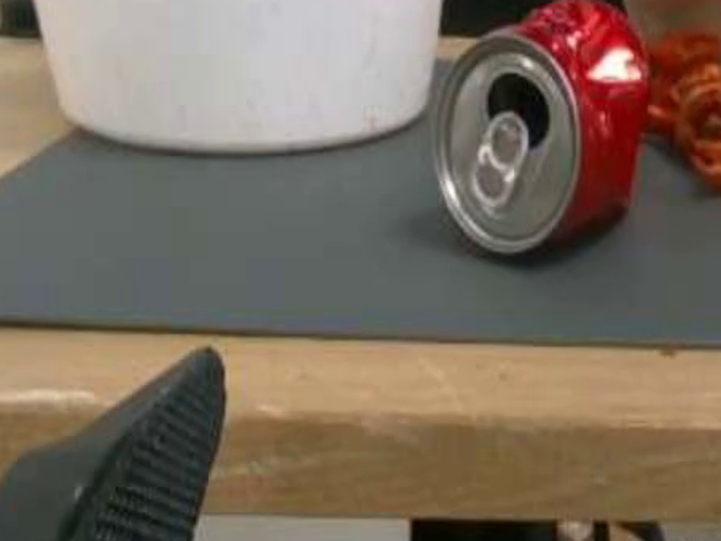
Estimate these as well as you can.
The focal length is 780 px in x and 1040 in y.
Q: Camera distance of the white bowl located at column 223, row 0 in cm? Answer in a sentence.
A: It's 32.3 centimetres away.
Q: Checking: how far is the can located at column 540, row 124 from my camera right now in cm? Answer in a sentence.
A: The depth is 24.1 centimetres.
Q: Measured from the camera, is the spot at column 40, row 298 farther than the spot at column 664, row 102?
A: No.
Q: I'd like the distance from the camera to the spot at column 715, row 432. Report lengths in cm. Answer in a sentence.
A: That's 17.5 centimetres.
